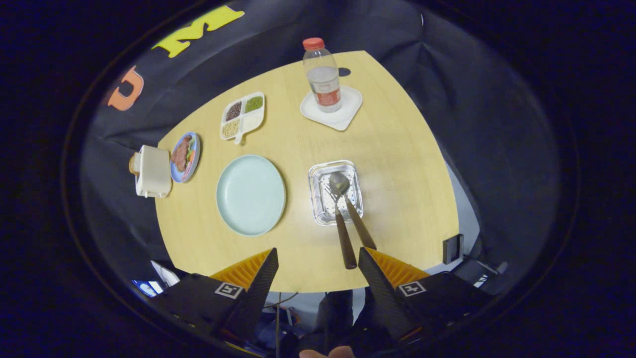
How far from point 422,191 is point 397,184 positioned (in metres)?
0.061

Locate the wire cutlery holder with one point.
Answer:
[318, 199]

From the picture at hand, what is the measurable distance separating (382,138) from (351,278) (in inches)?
14.14

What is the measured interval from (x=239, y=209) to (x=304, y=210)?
0.560 ft

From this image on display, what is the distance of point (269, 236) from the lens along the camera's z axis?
0.334 meters

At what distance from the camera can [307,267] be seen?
0.304 meters

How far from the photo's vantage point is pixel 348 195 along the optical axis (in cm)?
31.0

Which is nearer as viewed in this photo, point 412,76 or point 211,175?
point 211,175

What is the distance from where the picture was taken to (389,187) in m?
0.305

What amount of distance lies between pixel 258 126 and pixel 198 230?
42.0 centimetres

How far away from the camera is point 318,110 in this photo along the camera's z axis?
0.363m

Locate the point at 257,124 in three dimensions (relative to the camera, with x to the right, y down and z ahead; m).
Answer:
(-0.175, -0.178, 0.381)

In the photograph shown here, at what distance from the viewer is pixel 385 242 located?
283 millimetres

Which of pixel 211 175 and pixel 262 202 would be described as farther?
pixel 211 175

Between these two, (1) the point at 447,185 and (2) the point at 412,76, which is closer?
(1) the point at 447,185

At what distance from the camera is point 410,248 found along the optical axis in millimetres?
269

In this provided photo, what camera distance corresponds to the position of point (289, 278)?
30.6 centimetres

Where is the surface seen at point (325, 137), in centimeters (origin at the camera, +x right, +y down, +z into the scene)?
(0.7, -11.7, 35.3)
